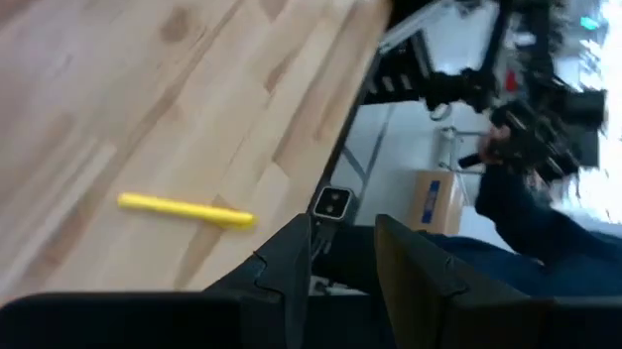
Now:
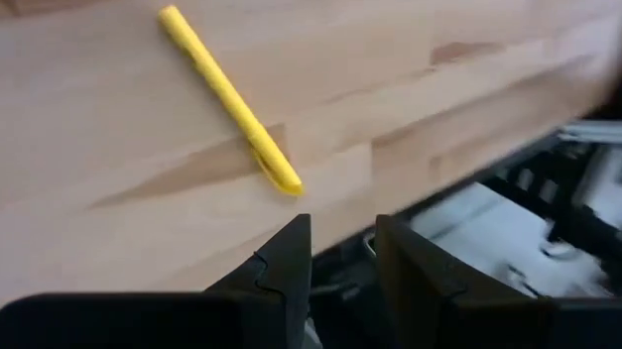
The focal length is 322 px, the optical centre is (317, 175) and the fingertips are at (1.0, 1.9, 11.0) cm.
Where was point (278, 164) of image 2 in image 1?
[231, 217]
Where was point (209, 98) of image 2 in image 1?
[172, 218]
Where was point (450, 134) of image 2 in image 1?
[314, 112]
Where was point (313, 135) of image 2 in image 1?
[237, 185]
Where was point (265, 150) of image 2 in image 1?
[219, 216]
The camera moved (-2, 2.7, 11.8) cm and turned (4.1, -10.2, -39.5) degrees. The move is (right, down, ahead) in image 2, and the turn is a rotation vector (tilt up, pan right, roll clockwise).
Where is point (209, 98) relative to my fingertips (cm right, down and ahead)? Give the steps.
Match in image 1: (172, 218)
Lens distortion: small
With the camera's turn undone = (172, 218) rotated by (-4.1, 10.2, 39.5) degrees = (230, 158)
Shift in y = 158 - 98 = 60 px
Pixels from centre = 158 - 175 = -17 px
Depth = (focal length * move down - pixels from centre * move ahead) / shift = (322 * 2.7 - (-17) * 11.8) / 60 = (869.4 - (-200.6)) / 60 = 1070 / 60 = 17.8 cm
Right of the camera = (x - centre x) * depth / focal length = (209 - 317) * 17.8 / 322 = -6.0 cm
Down from the camera = (y - centre y) * depth / focal length = (98 - 175) * 17.8 / 322 = -4.3 cm
Offset = (right, down, depth) - fingertips = (-6.0, -4.3, 17.8) - (1.0, 1.9, 11.0) = (-7.0, -6.2, 6.8) cm
Between the fingers? no
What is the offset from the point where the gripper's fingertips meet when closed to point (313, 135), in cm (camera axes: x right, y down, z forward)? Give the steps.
Match in image 1: (237, 185)
Lens distortion: small
With the camera's turn undone = (237, 185) rotated by (-4.1, 10.2, 39.5) degrees = (296, 173)
Shift in y = 173 - 135 = 38 px
Pixels from centre = 173 - 175 = -2 px
Depth = (focal length * move down - pixels from centre * move ahead) / shift = (322 * 2.7 - (-2) * 11.8) / 38 = (869.4 - (-23.6)) / 38 = 893 / 38 = 23.5 cm
Right of the camera = (x - centre x) * depth / focal length = (313 - 317) * 23.5 / 322 = -0.3 cm
Down from the camera = (y - centre y) * depth / focal length = (135 - 175) * 23.5 / 322 = -2.9 cm
Offset = (right, down, depth) - fingertips = (-0.3, -2.9, 23.5) - (1.0, 1.9, 11.0) = (-1.3, -4.8, 12.5) cm
Between the fingers? no
